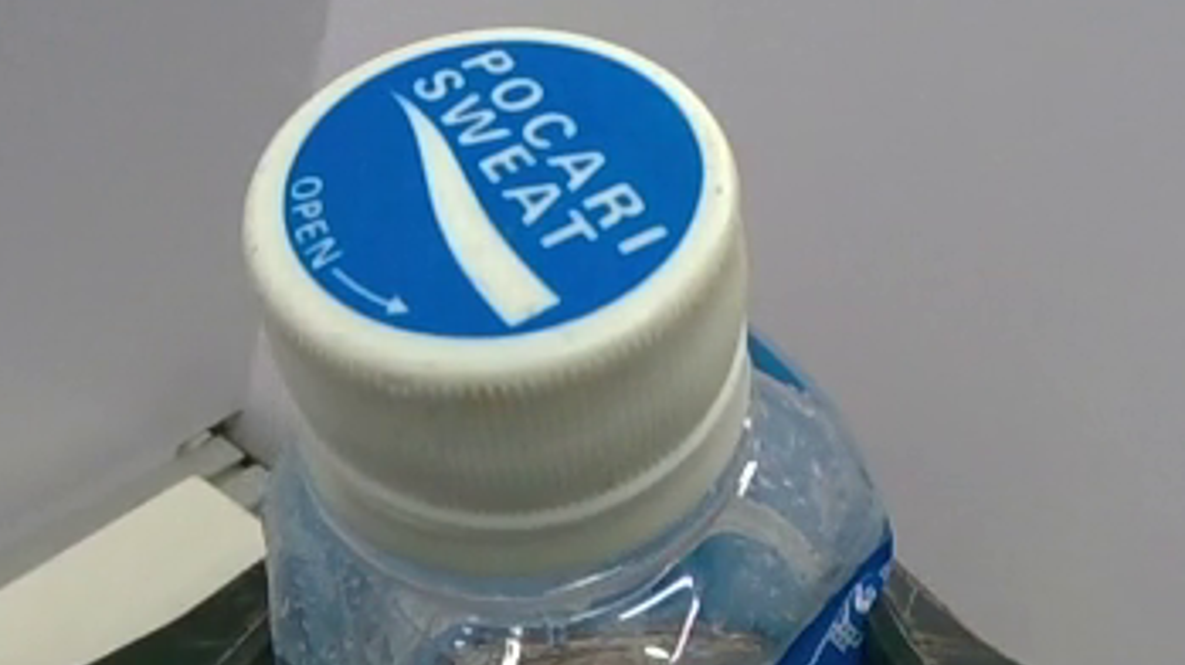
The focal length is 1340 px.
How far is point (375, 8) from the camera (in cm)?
61.0
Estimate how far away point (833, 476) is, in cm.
11.9
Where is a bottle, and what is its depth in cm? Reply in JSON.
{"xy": [578, 547], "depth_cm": 9.9}
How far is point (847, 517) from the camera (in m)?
0.119
